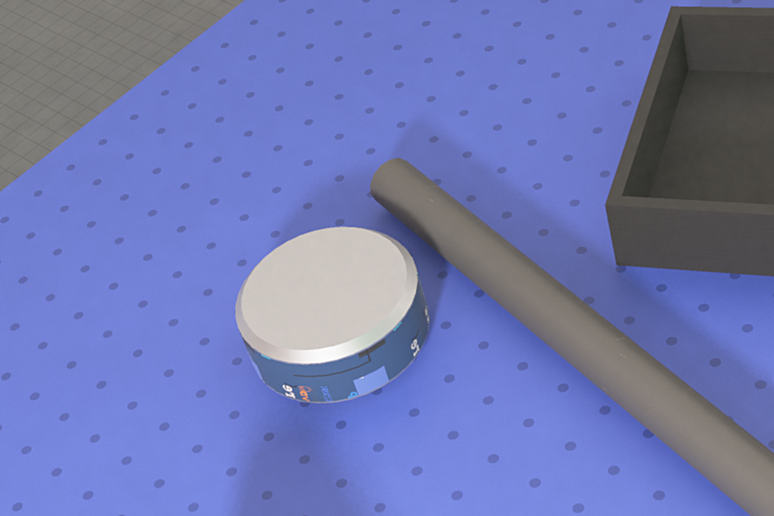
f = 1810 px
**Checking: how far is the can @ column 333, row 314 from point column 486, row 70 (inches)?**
8.4 in

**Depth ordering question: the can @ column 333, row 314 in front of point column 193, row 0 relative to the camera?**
Yes

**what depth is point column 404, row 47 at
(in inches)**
38.9 in

